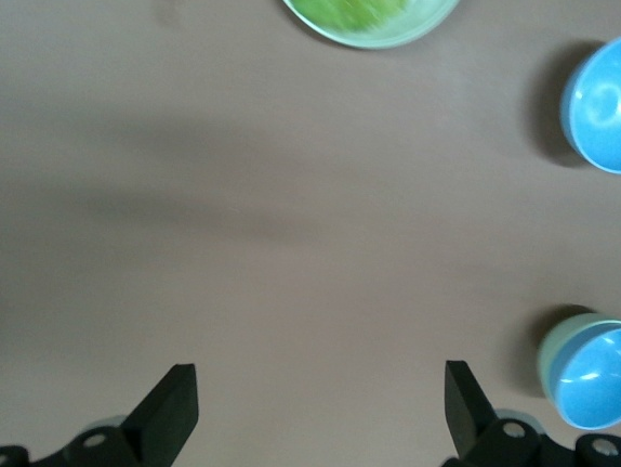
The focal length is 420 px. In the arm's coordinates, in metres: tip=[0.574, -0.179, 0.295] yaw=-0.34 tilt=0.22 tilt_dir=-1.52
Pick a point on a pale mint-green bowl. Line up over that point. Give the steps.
Pale mint-green bowl: pixel (558, 348)
Spot straight below the gripper: (314, 188)
Error right in the image ≈ 0.271 m
Error up in the image ≈ -0.186 m
Image right, in the arm's axes = (cos(yaw), sin(yaw)) = (cos(-0.34), sin(-0.34)) = (0.943, -0.333)
Image up, in the arm's axes = (-sin(yaw), cos(yaw)) = (0.333, 0.943)
Move = error right × image right + error up × image up = 0.271 × (0.943, -0.333) + (-0.186) × (0.333, 0.943) = (0.194, -0.266) m
Target = tip + move = (0.574, -0.179) + (0.194, -0.266) = (0.768, -0.445) m
Distance to move = √(0.194² + (-0.266)²) = 0.329 m
Already lined up (within 0.02 m)? 0.329 ≥ 0.02, so no
